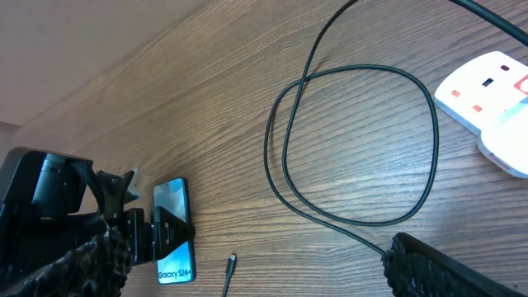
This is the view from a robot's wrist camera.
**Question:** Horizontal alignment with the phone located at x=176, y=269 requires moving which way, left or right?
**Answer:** left

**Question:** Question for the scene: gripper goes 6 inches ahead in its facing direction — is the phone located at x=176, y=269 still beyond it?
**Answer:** yes

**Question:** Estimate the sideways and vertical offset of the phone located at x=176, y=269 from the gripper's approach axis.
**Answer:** 5.1 inches to the left / 10.3 inches down

